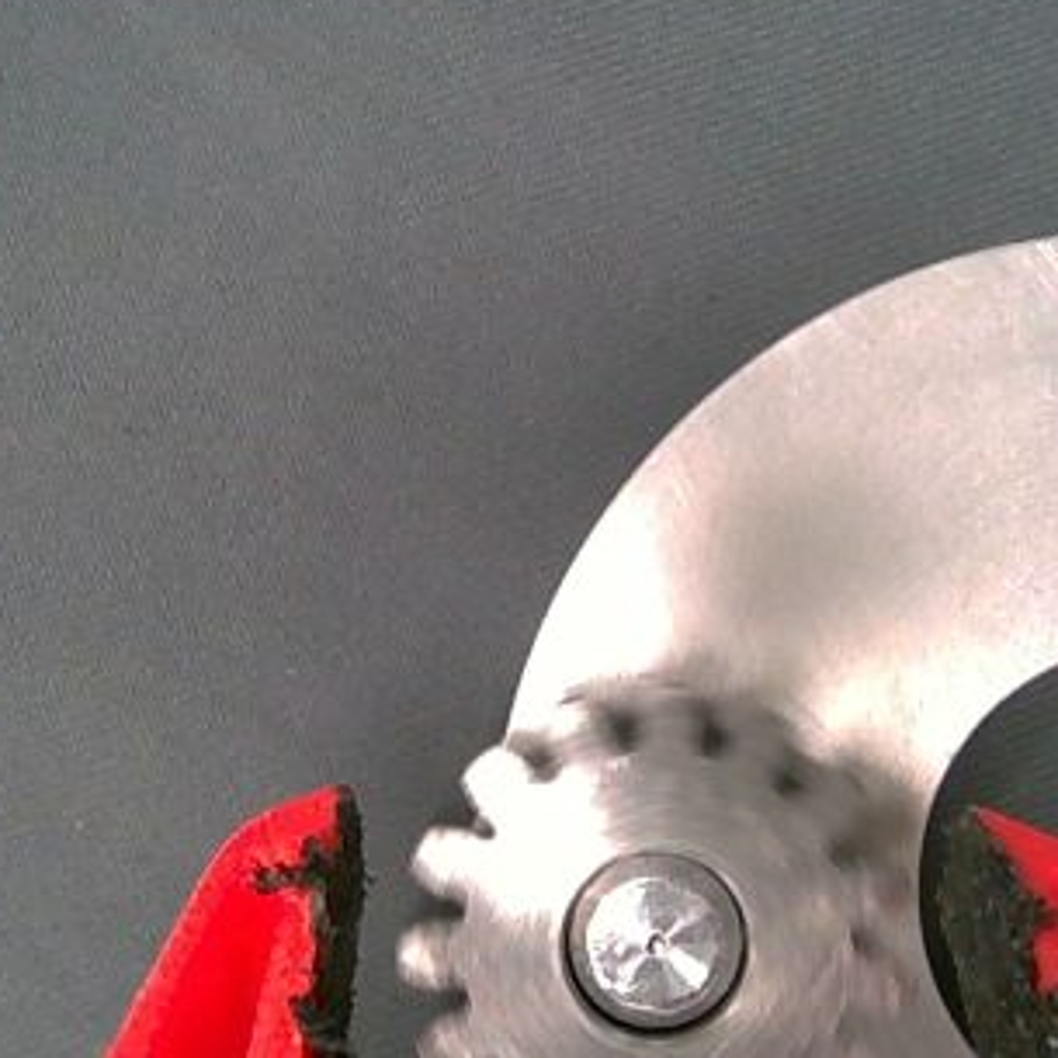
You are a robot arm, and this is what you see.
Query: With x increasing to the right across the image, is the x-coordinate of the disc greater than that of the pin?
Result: yes
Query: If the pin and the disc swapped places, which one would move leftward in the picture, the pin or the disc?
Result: the disc
